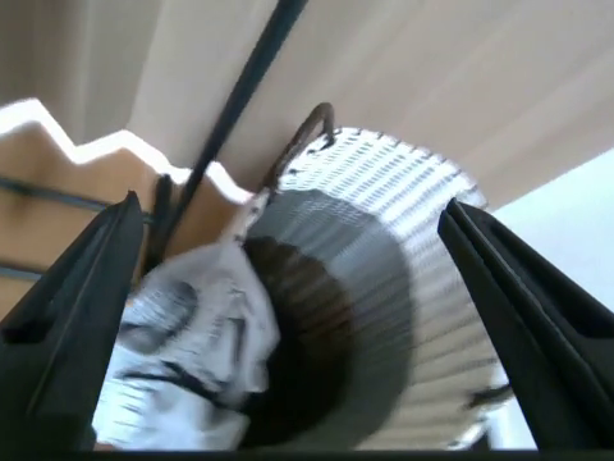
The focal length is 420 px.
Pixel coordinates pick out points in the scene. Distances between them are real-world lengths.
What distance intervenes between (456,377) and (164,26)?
2.183 feet

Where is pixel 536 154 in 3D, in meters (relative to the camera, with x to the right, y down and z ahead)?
(0.459, -0.153, 0.881)

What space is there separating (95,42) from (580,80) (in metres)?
0.810

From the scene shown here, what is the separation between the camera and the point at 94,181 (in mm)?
738

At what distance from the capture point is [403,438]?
0.471m

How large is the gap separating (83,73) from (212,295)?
61.8 cm

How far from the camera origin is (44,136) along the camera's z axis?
0.712 m

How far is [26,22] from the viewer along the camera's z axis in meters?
0.609

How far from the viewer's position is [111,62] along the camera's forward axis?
70.7 centimetres

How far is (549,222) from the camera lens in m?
0.906

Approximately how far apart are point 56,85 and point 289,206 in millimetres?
488

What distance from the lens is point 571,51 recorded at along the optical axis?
684 mm

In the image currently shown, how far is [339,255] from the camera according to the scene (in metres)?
0.796

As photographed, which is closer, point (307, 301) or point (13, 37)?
point (13, 37)

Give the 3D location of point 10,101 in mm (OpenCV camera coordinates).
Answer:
(-545, -238, 710)

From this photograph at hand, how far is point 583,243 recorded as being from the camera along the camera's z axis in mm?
840

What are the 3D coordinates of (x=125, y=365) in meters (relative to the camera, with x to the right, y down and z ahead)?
(-0.143, 0.107, 0.316)

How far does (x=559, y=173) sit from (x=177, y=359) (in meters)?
0.899

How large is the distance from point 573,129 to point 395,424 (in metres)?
0.647
